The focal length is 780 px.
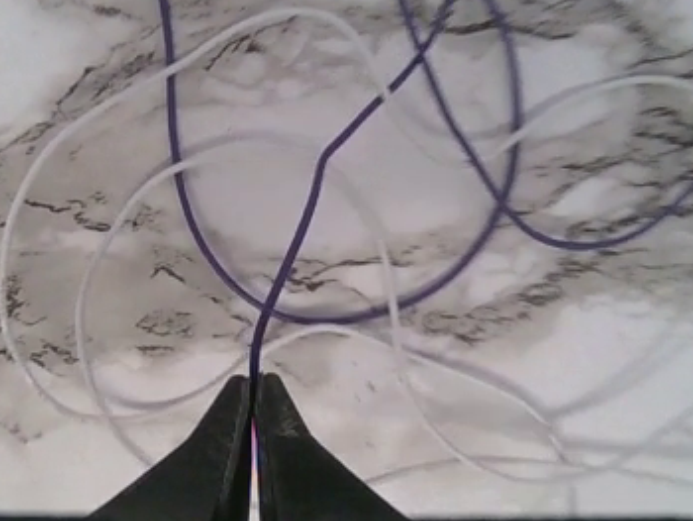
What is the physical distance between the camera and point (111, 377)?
0.193 meters

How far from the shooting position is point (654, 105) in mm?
199

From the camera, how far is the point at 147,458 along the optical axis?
19.6cm

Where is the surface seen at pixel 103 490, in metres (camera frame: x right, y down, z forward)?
(-0.063, 0.060, 0.196)

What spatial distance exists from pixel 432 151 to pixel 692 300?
0.250 feet

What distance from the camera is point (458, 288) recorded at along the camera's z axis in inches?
7.83

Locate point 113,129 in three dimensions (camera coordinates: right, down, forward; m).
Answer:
(-0.057, -0.032, 0.187)

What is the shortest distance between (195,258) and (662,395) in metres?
0.125

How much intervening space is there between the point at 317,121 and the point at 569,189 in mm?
64

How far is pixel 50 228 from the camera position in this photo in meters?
0.188

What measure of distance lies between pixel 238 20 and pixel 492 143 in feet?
0.224

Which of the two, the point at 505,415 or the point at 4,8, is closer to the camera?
the point at 4,8

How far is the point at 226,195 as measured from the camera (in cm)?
19.1

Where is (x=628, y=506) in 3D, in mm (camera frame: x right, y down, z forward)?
(74, 65, 209)

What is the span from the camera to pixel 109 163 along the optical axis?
0.615 ft

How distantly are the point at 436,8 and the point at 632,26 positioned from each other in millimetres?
47

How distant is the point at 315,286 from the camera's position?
7.69 inches

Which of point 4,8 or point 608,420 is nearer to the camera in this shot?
point 4,8

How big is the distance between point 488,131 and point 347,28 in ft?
0.138

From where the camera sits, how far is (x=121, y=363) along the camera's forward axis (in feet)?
0.632
